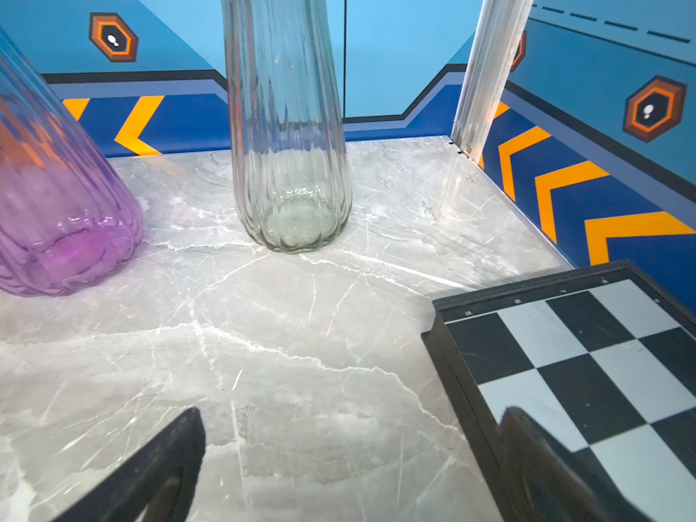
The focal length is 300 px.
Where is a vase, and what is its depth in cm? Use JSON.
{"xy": [286, 45], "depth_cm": 17.8}
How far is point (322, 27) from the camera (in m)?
0.180
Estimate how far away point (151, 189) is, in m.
0.326
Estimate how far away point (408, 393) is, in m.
0.186
